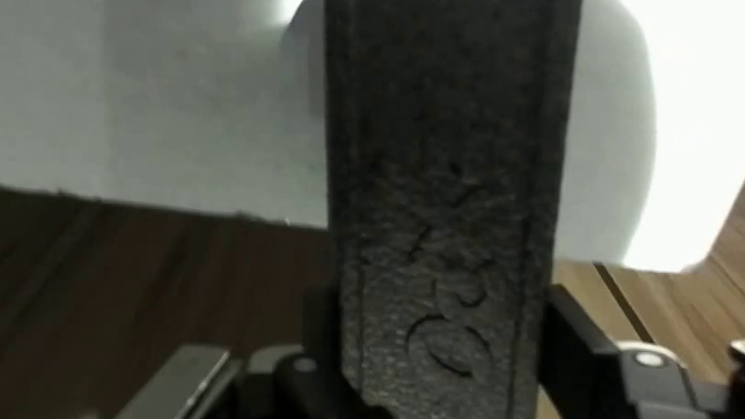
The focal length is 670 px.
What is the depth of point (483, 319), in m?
0.15
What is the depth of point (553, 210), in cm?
14.4
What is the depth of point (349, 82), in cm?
13.5
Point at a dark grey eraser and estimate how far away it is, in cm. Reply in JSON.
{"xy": [451, 113], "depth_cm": 13.7}
